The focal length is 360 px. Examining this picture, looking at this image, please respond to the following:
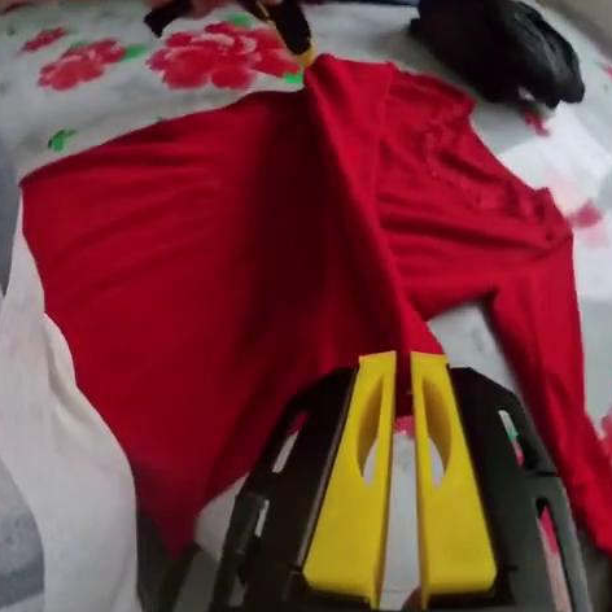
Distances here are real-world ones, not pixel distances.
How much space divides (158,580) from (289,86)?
50.4cm

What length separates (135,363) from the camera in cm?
25.4

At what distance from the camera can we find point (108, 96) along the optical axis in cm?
37.3

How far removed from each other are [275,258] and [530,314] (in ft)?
0.805

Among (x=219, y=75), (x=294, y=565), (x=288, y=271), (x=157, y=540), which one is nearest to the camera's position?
(x=294, y=565)

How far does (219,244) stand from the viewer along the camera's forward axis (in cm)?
30.2

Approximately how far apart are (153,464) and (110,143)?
30.1 centimetres

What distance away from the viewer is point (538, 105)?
53.0 centimetres

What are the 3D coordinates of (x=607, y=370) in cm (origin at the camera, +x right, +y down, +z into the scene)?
(34.8, 6.3, 32.4)

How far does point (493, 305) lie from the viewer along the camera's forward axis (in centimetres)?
31.5

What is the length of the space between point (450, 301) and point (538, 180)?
0.286 metres

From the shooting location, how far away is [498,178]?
15.62 inches

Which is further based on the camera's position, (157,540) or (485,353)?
(485,353)

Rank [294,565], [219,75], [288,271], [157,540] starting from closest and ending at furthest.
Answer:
[294,565] < [157,540] < [288,271] < [219,75]

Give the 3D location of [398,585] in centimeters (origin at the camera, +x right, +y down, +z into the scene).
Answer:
(6.1, 20.4, 21.0)

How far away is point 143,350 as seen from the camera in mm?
259

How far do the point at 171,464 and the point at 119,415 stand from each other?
0.051 meters

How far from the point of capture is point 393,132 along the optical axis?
0.392m

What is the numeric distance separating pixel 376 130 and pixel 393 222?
0.385ft

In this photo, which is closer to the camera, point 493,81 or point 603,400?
point 603,400

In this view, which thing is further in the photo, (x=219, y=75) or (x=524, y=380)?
(x=219, y=75)

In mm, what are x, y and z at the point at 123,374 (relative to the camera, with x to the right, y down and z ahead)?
(-133, 44, 249)

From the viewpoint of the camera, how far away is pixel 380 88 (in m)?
0.401
